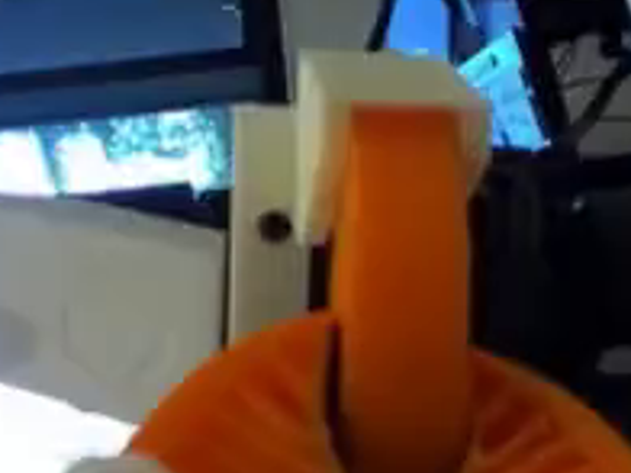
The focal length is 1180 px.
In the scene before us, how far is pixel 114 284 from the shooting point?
33.7 cm

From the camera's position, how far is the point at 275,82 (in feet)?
8.534

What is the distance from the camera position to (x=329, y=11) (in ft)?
8.444

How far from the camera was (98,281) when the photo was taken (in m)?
0.338

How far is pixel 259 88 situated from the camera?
2.669m

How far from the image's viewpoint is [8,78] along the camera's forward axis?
2.786 meters

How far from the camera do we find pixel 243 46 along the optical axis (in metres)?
2.702

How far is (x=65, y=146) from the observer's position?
2773 mm
